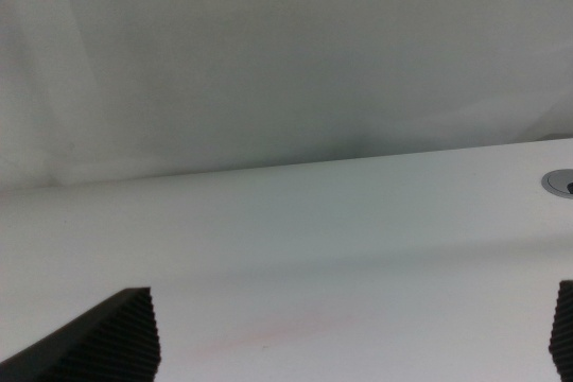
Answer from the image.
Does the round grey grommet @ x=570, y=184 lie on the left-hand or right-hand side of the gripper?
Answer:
right
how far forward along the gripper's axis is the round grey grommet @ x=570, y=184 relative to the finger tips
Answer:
352 millimeters
